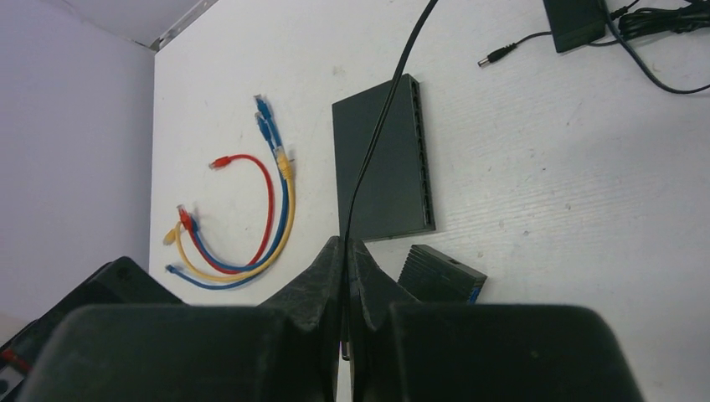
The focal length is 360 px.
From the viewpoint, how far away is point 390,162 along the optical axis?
0.364m

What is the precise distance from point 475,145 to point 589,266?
0.452 ft

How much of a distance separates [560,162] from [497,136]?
5.8cm

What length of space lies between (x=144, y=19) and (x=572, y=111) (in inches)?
32.34

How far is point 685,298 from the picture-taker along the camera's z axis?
0.240 metres

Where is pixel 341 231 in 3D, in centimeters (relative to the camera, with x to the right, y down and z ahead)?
(-1.2, 3.3, 38.9)

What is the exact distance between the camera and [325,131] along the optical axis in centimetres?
45.6

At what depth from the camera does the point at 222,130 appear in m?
0.595

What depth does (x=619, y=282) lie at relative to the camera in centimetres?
26.2

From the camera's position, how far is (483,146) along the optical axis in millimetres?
335

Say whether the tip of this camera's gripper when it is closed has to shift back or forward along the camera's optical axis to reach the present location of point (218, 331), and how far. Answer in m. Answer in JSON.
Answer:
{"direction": "back", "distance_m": 0.117}

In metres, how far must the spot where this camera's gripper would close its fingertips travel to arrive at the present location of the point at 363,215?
0.227

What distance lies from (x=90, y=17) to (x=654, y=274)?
3.216 feet

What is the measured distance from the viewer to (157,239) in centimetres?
67.9

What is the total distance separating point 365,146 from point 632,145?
22.8 centimetres

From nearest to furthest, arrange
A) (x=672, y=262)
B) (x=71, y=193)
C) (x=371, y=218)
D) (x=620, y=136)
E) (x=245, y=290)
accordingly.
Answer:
1. (x=672, y=262)
2. (x=620, y=136)
3. (x=371, y=218)
4. (x=245, y=290)
5. (x=71, y=193)

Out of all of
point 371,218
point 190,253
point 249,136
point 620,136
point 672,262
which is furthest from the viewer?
point 190,253

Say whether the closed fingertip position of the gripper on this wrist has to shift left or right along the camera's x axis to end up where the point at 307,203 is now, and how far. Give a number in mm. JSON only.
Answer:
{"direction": "left", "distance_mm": 53}

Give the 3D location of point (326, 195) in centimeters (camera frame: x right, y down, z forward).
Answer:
(-3.2, -0.6, 44.3)

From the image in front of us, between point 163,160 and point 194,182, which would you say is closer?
point 194,182

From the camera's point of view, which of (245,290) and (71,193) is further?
(71,193)

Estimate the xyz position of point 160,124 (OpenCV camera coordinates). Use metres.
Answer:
(-0.390, -0.155, 0.734)

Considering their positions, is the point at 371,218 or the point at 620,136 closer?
the point at 620,136

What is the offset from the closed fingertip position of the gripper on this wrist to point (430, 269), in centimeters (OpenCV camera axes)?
(7.3, 4.3, 17.4)

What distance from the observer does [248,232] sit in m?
0.522

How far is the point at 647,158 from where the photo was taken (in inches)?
10.28

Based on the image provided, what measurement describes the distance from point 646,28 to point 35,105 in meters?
0.863
